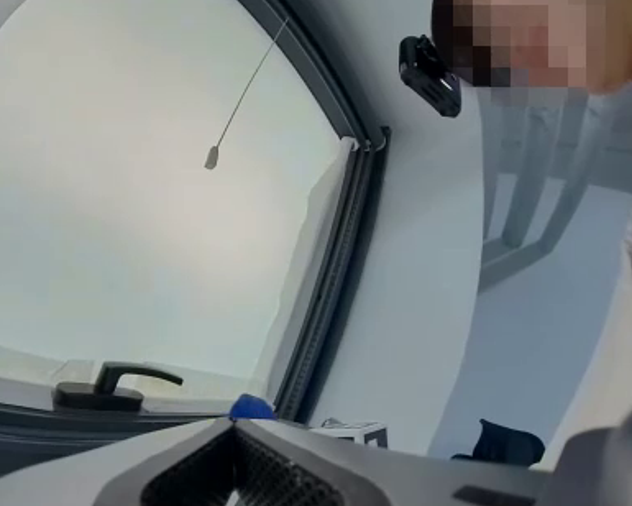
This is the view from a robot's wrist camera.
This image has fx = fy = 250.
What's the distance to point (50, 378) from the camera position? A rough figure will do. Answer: 16 centimetres
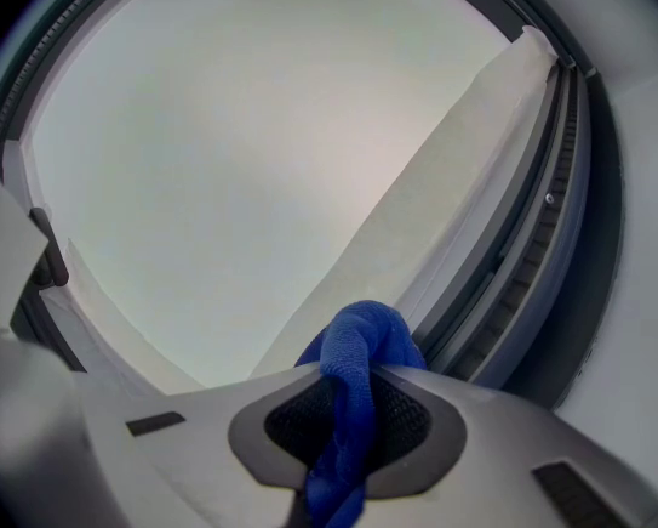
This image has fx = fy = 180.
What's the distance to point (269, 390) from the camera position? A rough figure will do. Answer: 7 centimetres
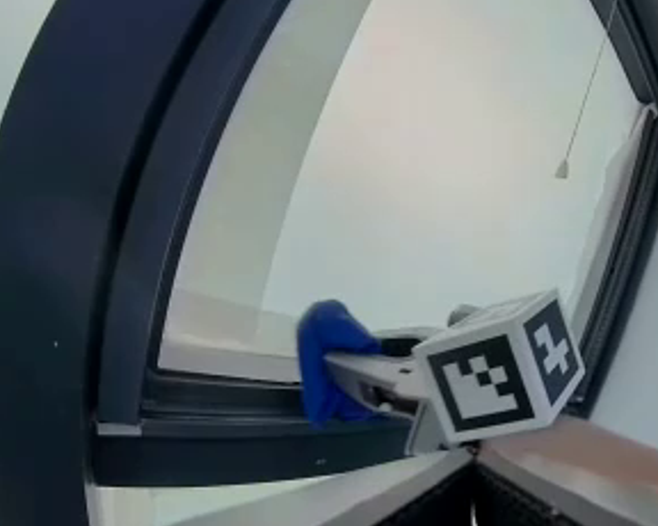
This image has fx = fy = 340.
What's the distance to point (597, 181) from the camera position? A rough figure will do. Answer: 57 centimetres
